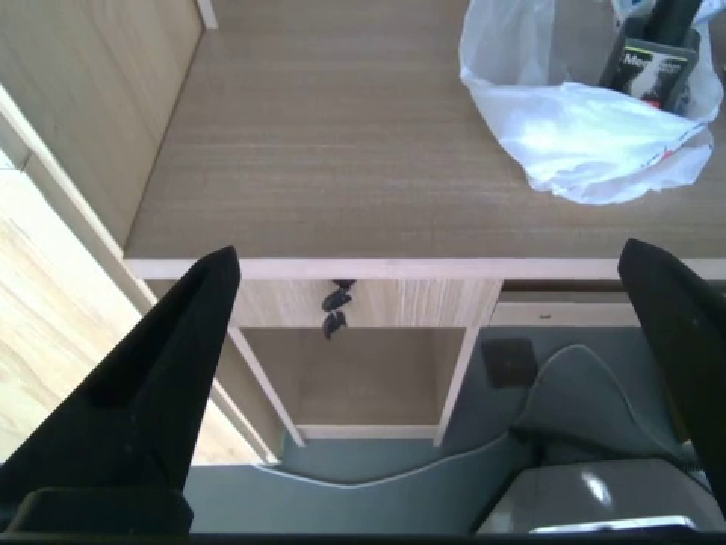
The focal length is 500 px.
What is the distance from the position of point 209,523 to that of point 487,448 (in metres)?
0.562

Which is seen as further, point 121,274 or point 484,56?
point 484,56

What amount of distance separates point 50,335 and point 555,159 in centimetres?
49.3

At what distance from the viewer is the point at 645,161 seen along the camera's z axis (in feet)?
1.288

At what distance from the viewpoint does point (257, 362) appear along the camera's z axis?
2.190 feet

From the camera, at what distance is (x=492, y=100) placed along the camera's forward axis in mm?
433

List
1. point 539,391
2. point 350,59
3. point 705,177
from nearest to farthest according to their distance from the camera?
point 705,177, point 350,59, point 539,391

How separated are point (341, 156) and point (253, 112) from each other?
110 mm

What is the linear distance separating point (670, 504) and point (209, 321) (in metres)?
1.098

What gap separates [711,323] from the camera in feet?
0.296

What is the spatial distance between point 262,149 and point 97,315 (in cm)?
21.4

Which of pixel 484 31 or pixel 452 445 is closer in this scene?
pixel 484 31

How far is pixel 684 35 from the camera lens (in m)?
0.390

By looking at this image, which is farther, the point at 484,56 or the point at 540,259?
the point at 484,56

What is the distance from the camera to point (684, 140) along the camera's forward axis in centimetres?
38.7

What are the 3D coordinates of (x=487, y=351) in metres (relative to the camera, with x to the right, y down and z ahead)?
(0.285, 0.181, 1.119)

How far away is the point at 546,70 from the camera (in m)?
0.517

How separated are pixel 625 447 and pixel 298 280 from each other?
0.865 m

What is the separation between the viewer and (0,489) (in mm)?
68

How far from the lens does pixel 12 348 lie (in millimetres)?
524

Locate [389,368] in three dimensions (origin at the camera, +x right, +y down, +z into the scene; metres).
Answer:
(0.056, 0.194, 0.999)

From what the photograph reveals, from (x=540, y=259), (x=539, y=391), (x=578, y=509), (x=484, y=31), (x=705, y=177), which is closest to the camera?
(x=540, y=259)

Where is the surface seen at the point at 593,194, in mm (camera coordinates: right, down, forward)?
(188, -63, 399)
